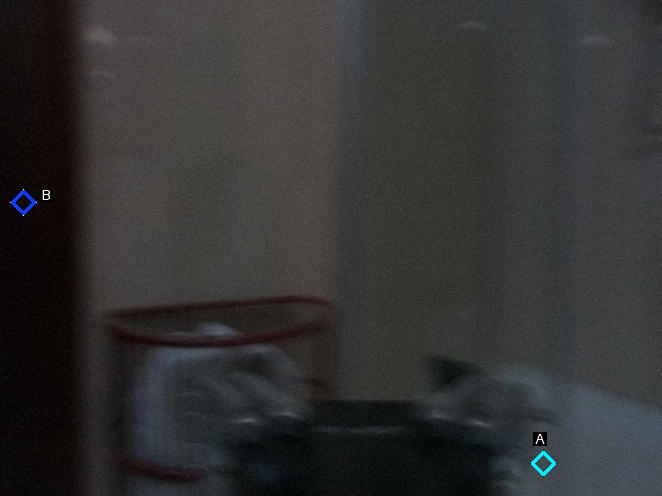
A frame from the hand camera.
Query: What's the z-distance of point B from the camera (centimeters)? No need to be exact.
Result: 52 cm
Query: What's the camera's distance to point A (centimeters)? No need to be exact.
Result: 49 cm
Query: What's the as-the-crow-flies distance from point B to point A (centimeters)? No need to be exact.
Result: 85 cm
